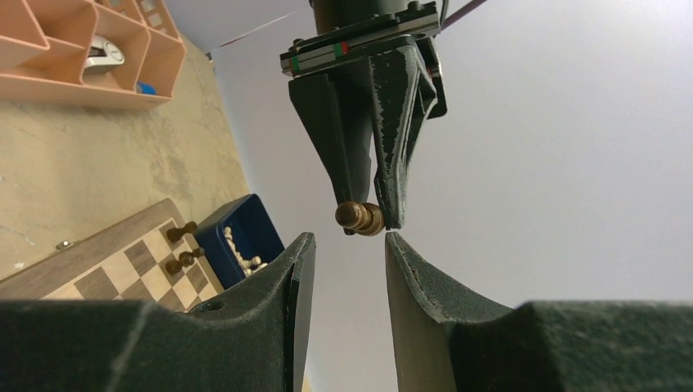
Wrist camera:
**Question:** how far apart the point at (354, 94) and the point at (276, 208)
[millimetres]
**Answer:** 614

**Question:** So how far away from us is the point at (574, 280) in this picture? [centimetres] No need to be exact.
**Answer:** 64

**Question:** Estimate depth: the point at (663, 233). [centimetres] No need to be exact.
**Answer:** 62

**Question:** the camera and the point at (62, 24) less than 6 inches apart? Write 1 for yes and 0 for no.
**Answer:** 0

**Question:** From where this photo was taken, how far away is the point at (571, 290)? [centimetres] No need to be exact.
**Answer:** 64

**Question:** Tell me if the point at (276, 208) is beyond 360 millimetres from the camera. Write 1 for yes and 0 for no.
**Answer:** 1

